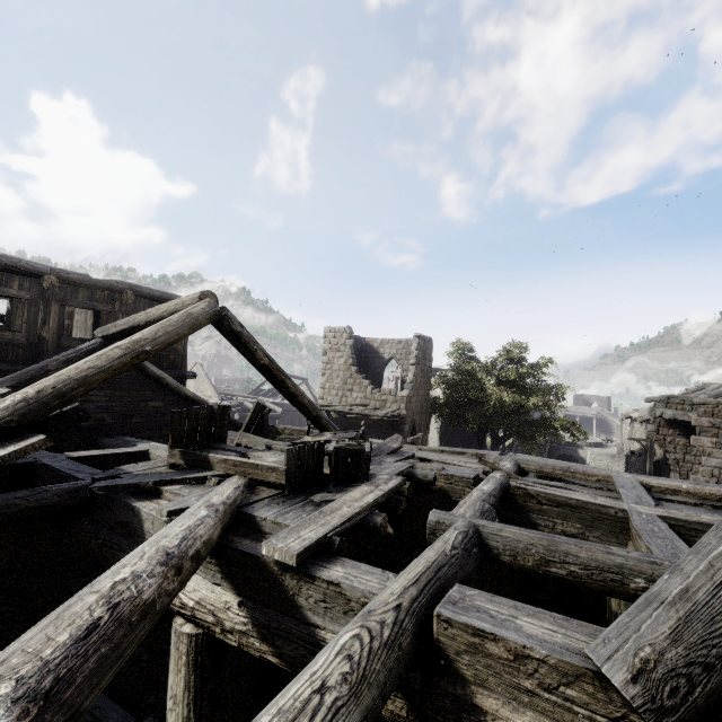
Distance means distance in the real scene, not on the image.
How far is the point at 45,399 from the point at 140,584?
372 cm

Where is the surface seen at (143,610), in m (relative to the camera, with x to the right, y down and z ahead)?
(-1.21, 1.39, 2.01)

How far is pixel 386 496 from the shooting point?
14.9 ft

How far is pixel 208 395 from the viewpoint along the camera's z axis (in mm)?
32219

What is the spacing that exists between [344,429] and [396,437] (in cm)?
1430

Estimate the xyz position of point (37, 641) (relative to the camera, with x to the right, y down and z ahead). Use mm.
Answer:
(-1369, 1188, 1529)

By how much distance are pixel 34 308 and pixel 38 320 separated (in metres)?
0.36

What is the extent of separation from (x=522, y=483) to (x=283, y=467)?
408 cm

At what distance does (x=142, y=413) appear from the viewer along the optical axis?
10.2 metres

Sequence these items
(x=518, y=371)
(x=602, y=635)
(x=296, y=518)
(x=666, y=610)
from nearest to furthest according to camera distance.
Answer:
(x=666, y=610)
(x=602, y=635)
(x=296, y=518)
(x=518, y=371)

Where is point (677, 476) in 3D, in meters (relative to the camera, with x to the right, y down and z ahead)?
(16.07, 5.87, 18.33)

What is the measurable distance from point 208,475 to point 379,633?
3446mm

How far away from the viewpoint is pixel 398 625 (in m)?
2.37

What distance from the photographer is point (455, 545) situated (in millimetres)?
3539

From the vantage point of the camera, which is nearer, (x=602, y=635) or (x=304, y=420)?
(x=602, y=635)

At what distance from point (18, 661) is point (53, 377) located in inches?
171

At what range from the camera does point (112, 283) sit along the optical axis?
39.0 feet

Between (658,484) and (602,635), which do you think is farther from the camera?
(658,484)

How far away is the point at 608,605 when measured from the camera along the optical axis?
5238mm

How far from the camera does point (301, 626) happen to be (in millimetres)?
2963

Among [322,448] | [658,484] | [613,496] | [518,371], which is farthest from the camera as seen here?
[518,371]

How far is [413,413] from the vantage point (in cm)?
2305

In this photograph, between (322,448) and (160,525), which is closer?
(160,525)
